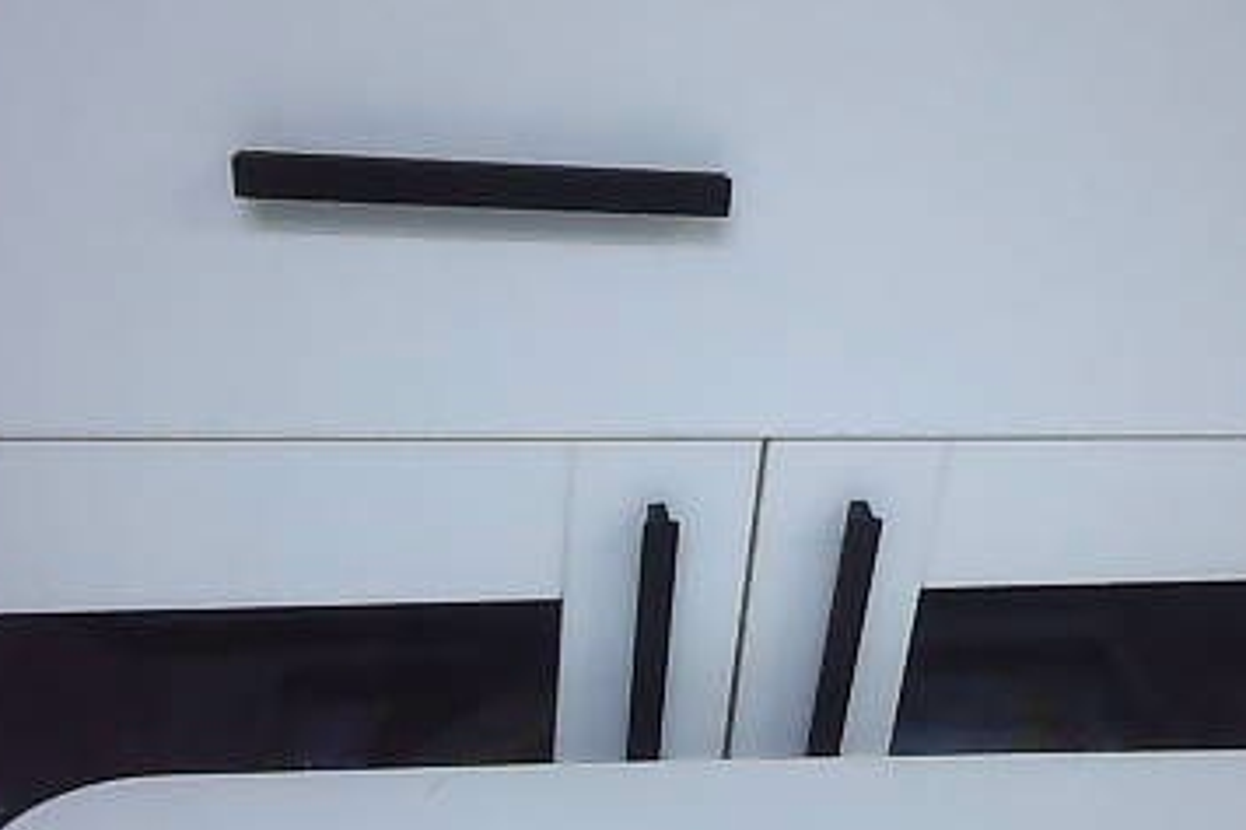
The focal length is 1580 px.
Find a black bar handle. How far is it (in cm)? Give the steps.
Position in the image: (271, 176)
Edges: (232, 174), (728, 195)
Apparent size = sqrt((728 - 232)**2 + (195 - 174)**2) = 496 px
Physical size ~ 14.7 cm
Distance from the camera = focal length * physical size / apparent size = 1580 * 14.7 / 496 = 46.8 cm
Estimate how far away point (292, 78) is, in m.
0.47
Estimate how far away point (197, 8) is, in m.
0.45
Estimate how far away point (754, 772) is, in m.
0.60
